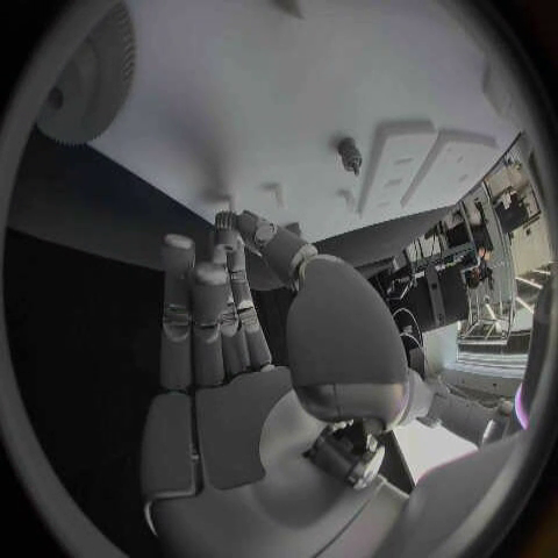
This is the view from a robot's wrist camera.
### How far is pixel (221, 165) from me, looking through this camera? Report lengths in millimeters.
roughly 92 mm

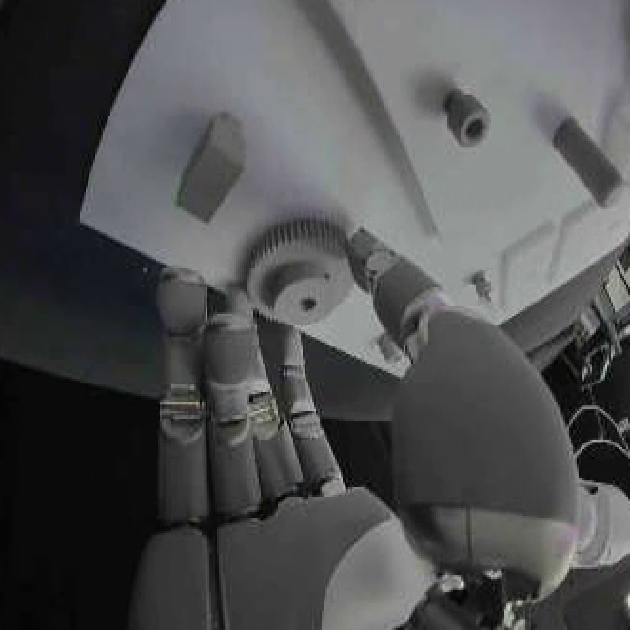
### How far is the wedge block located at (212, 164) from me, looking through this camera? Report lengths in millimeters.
roughly 64 mm

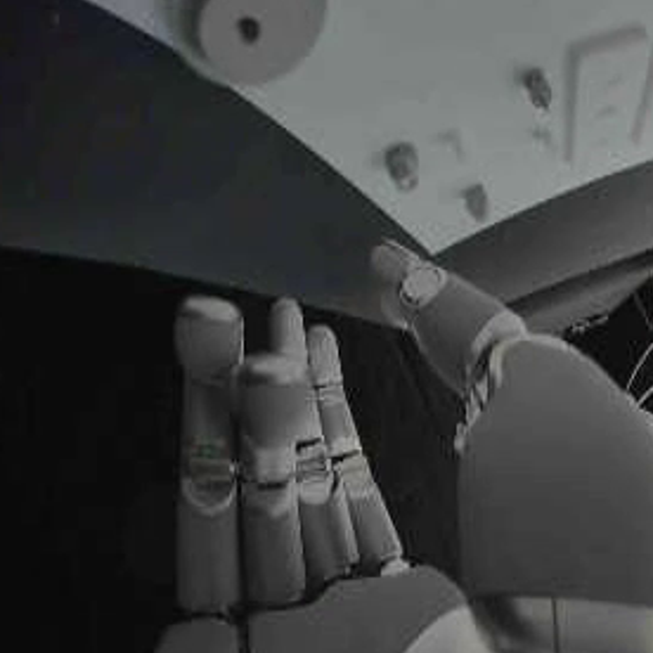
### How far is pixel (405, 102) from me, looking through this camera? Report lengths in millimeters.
roughly 166 mm

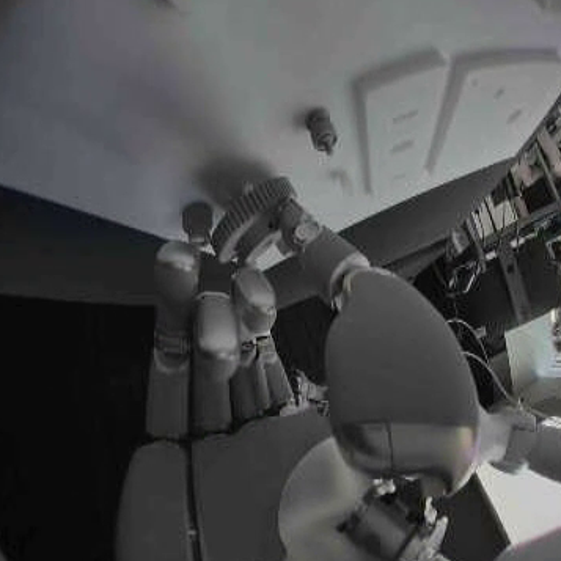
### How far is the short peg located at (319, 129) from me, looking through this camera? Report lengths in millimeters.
roughly 96 mm

